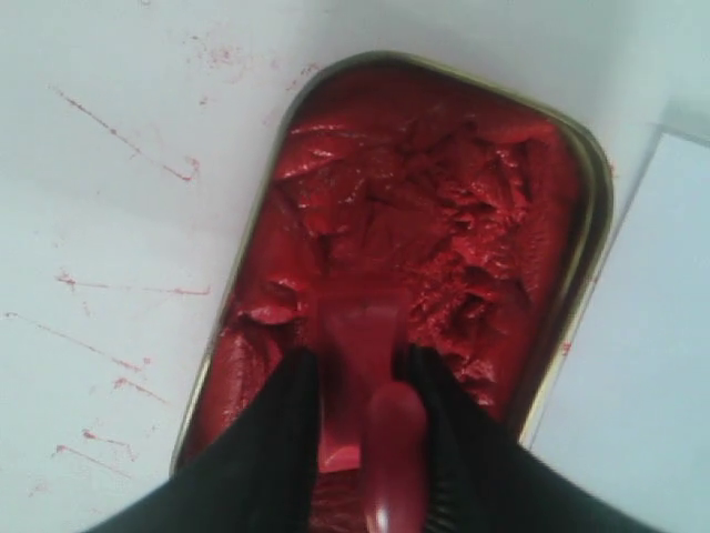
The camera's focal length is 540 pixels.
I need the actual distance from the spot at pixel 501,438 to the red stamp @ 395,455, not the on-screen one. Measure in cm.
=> That's roughly 1.6 cm.
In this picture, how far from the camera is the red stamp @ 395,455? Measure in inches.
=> About 3.0 in.
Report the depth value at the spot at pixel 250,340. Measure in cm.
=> Roughly 14.8 cm from the viewpoint.
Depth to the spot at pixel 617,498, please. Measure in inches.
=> The spot at pixel 617,498 sits about 6.9 in away.
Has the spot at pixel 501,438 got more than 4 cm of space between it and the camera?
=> Yes.
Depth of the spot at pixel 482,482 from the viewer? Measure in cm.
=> It's roughly 6.8 cm from the lens.
